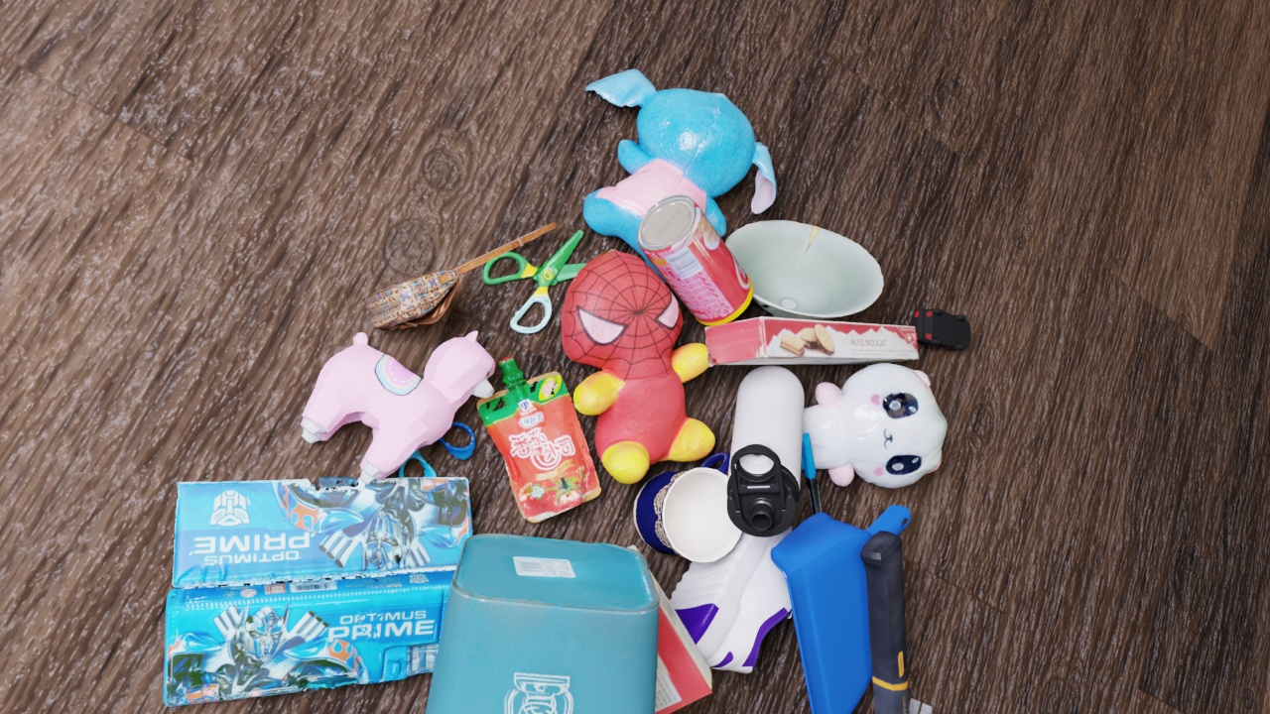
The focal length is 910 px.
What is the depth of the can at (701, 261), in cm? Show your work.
Opposite edges: (653, 206), (734, 320)
Actual span parallel to the image plane ≈ 13.3 cm
Span in the image = sqrt((734 - 653)^2 + (320 - 206)^2) = 140 px
Distance = focal length * actual span / span in the image = 910 * 13.3 / 140 = 86.5 cm
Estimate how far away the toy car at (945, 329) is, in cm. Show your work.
Opposite edges: (913, 323), (970, 334)
Actual span parallel to the image plane ≈ 6.9 cm
Span in the image = sqrt((970 - 913)^2 + (334 - 323)^2) = 58 px
Distance = focal length * actual span / span in the image = 910 * 6.9 / 58 = 108.3 cm
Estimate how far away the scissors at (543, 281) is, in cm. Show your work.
Opposite edges: (482, 268), (583, 237)
Actual span parallel to the image plane ≈ 10.2 cm
Span in the image = sqrt((583 - 482)^2 + (268 - 237)^2) = 106 px
Distance = focal length * actual span / span in the image = 910 * 10.2 / 106 = 87.6 cm
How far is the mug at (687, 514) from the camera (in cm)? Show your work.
Opposite edges: (713, 455), (713, 562)
Actual span parallel to the image plane ≈ 10.4 cm
Span in the image = 562 - 455 = 107 px
Distance = focal length * actual span / span in the image = 910 * 10.4 / 107 = 88.4 cm
